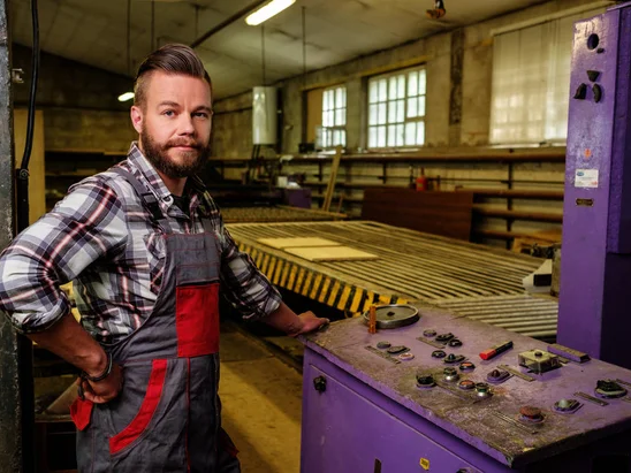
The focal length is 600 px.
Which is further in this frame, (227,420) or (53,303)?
(227,420)

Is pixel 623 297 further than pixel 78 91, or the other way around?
pixel 78 91

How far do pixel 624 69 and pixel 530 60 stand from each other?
18.6 ft

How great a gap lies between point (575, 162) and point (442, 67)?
22.5 feet

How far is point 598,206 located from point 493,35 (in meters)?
6.29

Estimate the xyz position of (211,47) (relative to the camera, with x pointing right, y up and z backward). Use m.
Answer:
(-1.91, 3.47, -11.09)

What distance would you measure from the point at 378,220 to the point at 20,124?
509 cm

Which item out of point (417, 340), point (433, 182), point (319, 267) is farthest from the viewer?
point (433, 182)

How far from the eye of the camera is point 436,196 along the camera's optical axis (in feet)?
27.1

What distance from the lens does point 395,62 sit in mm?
9326

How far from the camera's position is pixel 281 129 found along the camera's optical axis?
41.9ft

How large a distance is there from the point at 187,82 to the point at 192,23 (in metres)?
9.22

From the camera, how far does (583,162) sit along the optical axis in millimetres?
1884

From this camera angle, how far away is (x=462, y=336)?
187 centimetres

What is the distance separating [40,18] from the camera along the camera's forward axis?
11213 millimetres

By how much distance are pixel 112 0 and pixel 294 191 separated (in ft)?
14.3

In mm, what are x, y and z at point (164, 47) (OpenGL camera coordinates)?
(-406, 506, -1617)

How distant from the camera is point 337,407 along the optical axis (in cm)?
181

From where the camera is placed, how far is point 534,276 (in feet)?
10.1

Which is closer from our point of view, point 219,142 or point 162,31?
point 162,31

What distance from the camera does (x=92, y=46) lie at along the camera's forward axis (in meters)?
13.1

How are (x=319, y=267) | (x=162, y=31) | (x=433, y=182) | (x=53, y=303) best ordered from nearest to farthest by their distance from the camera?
(x=53, y=303) → (x=319, y=267) → (x=433, y=182) → (x=162, y=31)

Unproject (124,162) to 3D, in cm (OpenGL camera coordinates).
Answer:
(-51, 20, -163)
